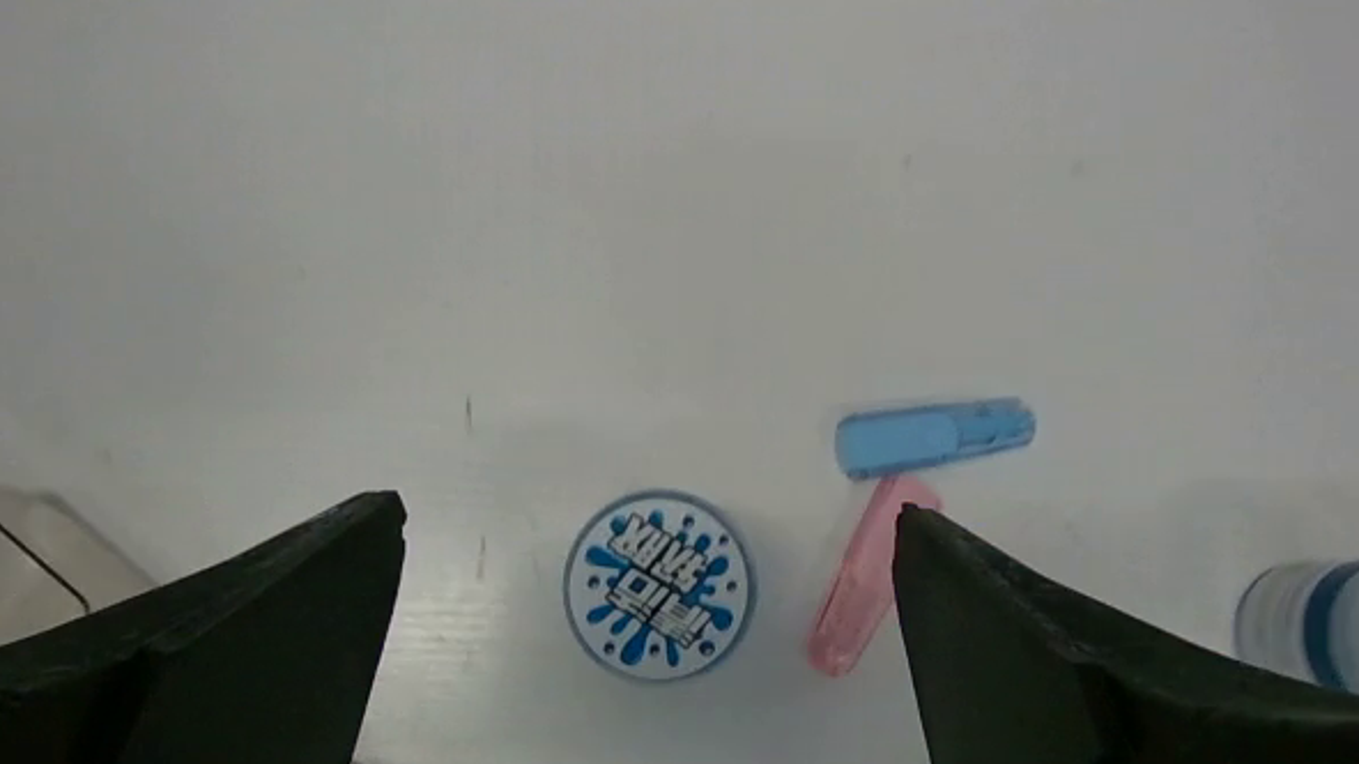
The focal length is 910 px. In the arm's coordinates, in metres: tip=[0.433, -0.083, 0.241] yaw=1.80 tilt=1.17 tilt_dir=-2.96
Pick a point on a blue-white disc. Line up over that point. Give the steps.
Blue-white disc: at (661, 578)
Spot straight below the gripper: (611, 598)
Error right in the picture ≈ 0.016 m
Error up in the picture ≈ 0.007 m
Picture right, in the arm's axes = (cos(yaw), sin(yaw)) = (cos(1.80), sin(1.80)) = (-0.227, 0.974)
Picture up, in the arm's axes = (-sin(yaw), cos(yaw)) = (-0.974, -0.227)
Move = error right × picture right + error up × picture up = 0.016 × (-0.227, 0.974) + 0.007 × (-0.974, -0.227) = (-0.010, 0.014) m
Target = tip + move = (0.433, -0.083) + (-0.010, 0.014) = (0.423, -0.069) m
Length of the move = √((-0.010)² + 0.014²) = 0.017 m
Lined up before the move (within 0.02 m)? 0.017 < 0.02, so yes
